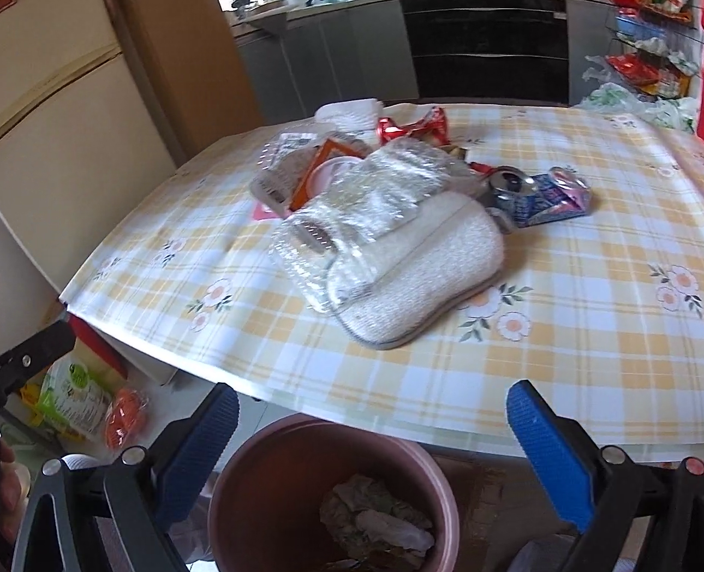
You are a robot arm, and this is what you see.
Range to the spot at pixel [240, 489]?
The spot at pixel [240, 489] is at a depth of 0.320m.
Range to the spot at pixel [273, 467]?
The spot at pixel [273, 467] is at a depth of 0.357m.
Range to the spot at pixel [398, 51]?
The spot at pixel [398, 51] is at a depth of 1.584m.
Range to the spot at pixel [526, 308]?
The spot at pixel [526, 308] is at a depth of 0.235m.
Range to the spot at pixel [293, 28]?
The spot at pixel [293, 28] is at a depth of 1.133m.
